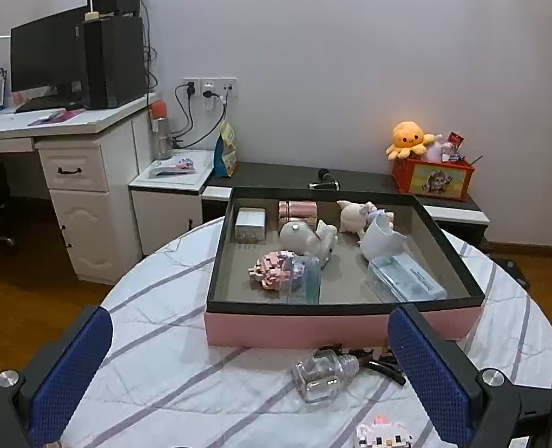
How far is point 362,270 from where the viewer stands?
16.36 inches

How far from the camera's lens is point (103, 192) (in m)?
1.08

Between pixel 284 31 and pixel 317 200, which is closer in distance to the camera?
pixel 317 200

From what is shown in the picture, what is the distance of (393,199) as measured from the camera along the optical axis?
49.2 centimetres

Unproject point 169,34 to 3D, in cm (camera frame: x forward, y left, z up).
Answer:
(126.1, 46.4, 85.0)

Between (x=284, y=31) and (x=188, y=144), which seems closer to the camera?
(x=284, y=31)

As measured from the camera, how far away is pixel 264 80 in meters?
1.36

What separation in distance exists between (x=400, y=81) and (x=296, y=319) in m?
1.35

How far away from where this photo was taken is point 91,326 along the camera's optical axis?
0.09m

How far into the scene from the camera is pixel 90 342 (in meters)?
0.09

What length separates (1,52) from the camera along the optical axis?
1296 mm

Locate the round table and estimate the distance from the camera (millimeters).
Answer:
(201, 396), 254 millimeters

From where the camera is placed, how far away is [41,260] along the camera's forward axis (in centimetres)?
140.5

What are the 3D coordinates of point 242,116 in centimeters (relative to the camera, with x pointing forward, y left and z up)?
(144.6, 14.6, 48.6)

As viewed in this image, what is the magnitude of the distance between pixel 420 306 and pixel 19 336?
1415mm

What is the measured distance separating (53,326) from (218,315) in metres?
1.21

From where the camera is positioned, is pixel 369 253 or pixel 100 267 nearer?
pixel 369 253

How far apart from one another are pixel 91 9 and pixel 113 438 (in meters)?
1.38
